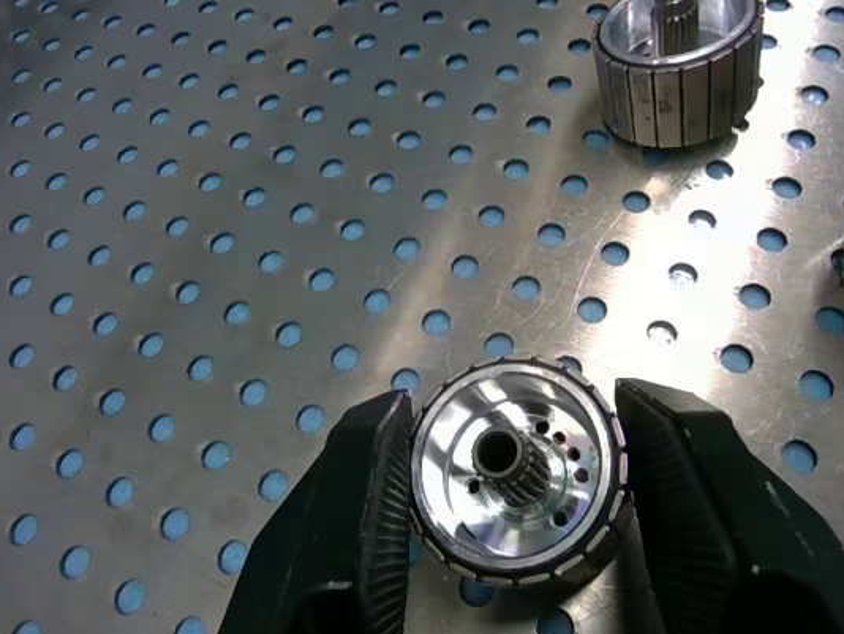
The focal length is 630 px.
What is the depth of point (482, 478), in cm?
9.6
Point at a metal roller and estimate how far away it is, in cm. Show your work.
Pixel: (680, 43)
Endpoints: (598, 72), (758, 53)
Apparent size = √((758 − 598)² + (72 − 53)²) = 161 px
Actual size ≈ 3.5 cm
Depth = focal length × actual size ÷ apparent size = 630 × 3.5 ÷ 161 = 13.7 cm
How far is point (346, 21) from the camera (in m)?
0.200
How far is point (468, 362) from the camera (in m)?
0.135
